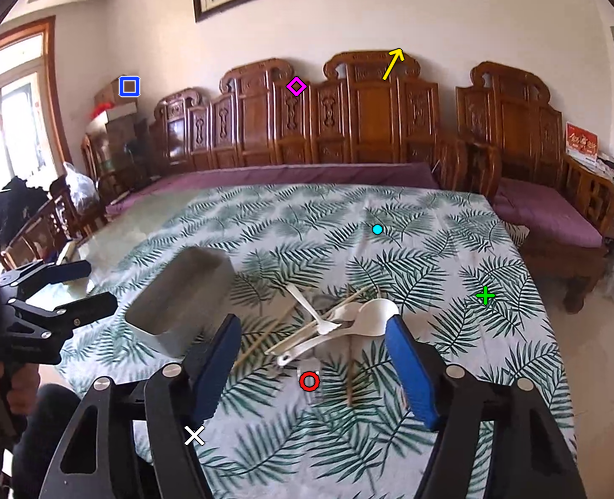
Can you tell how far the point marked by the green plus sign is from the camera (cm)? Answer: 35 cm
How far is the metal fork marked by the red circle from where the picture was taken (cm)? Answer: 29 cm
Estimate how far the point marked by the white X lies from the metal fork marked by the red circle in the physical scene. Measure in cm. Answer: 16 cm
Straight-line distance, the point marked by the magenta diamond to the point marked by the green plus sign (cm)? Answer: 141 cm
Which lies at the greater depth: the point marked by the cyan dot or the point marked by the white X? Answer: The point marked by the cyan dot
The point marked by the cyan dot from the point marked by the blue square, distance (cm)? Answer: 240 cm
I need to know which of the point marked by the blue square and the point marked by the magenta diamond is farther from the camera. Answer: The point marked by the blue square
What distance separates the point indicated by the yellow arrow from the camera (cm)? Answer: 102 cm
